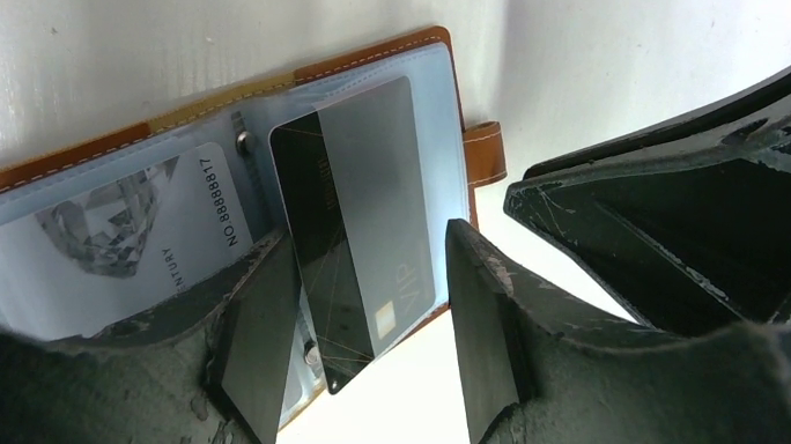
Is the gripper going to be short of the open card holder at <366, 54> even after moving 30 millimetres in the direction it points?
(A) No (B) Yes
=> (B)
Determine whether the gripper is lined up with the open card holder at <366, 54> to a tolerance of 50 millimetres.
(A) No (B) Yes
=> (B)
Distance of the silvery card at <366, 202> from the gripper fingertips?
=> 10 millimetres
